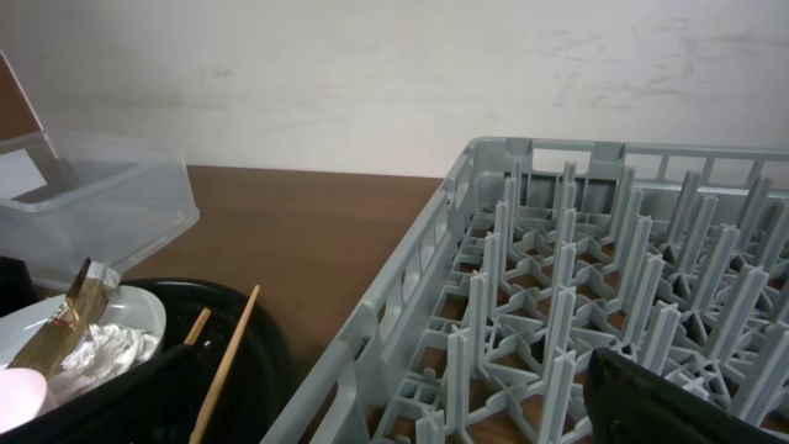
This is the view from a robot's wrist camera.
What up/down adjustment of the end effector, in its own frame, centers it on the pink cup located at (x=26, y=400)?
3.9 in down

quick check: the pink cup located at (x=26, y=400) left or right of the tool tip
left

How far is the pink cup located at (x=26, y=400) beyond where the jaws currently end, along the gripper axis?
3.0 in

